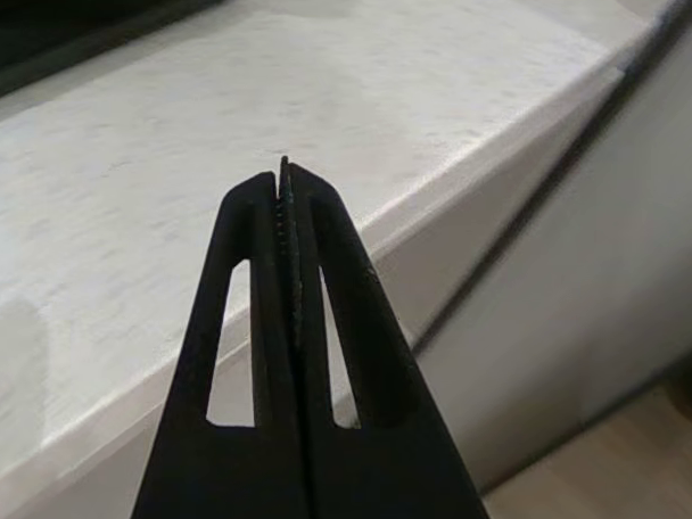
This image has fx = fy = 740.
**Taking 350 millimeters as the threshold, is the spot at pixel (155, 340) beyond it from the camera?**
no

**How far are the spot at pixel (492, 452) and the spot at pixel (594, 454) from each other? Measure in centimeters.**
approximately 45.6 centimeters

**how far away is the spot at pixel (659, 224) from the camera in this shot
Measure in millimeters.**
approximately 509 millimeters

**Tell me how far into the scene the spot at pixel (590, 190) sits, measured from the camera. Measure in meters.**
approximately 0.542 meters

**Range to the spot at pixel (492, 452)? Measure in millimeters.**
approximately 824 millimeters

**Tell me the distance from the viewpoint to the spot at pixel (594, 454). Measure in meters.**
approximately 1.211 meters

